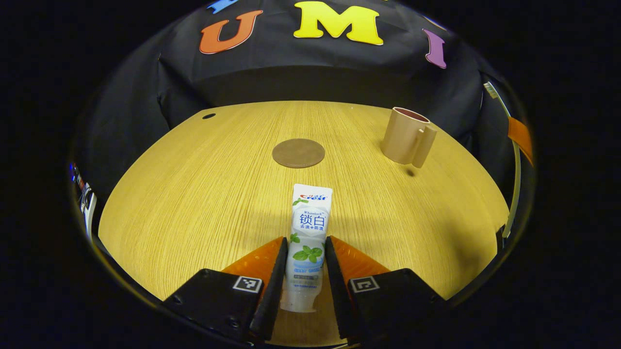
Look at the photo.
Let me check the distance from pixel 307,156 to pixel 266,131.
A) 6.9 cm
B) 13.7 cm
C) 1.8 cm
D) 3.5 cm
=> B
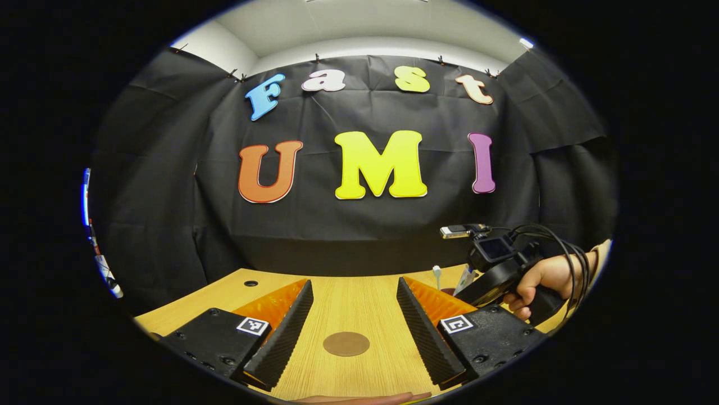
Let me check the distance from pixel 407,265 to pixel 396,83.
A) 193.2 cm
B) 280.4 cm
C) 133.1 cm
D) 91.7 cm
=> D
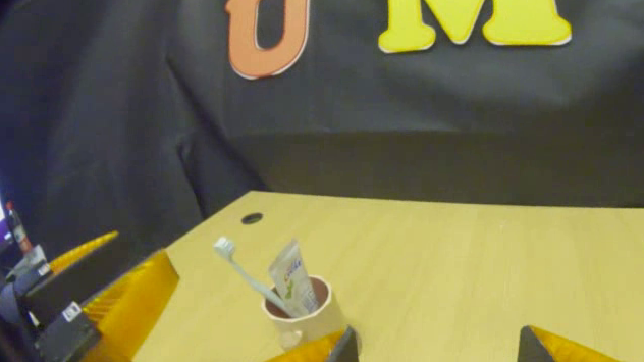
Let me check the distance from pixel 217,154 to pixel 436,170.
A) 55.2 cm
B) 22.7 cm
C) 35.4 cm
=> A
